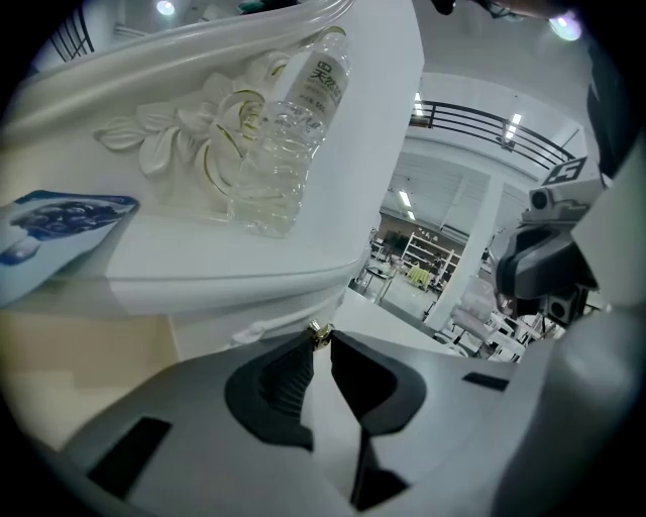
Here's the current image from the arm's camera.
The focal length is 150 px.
farther object (the surface at (352, 232) | the surface at (229, 177)):
the surface at (352, 232)
farther object (the surface at (277, 315) | the surface at (374, 285)):
the surface at (374, 285)
farther object (the surface at (318, 123) | the surface at (186, 226)):
the surface at (318, 123)
Euclidean the surface at (229, 177)–the surface at (277, 315):
14 cm
